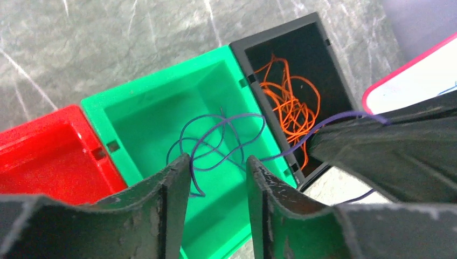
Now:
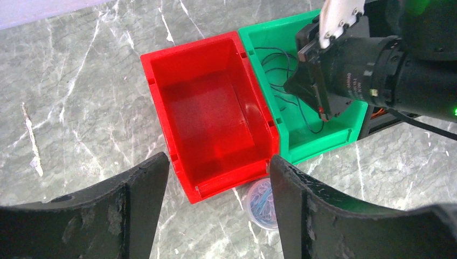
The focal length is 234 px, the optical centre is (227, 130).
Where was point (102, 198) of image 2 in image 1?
on the gripper
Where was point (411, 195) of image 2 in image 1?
hidden
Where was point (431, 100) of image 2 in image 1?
moved
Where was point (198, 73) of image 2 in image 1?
[24, 160]
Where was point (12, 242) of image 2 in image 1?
on the gripper
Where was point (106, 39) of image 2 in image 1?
out of view
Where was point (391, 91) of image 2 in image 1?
moved
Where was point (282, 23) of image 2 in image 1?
[166, 79]
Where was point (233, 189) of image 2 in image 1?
out of view
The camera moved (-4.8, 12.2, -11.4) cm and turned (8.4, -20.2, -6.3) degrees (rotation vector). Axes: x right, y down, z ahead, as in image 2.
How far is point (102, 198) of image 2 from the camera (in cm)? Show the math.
Match in image 1: it moves with the camera, so can't triangulate
Estimated depth ≈ 7.8 cm
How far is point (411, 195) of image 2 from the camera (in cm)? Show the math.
Match in image 1: hidden, so can't triangulate
Estimated depth ≈ 34.8 cm
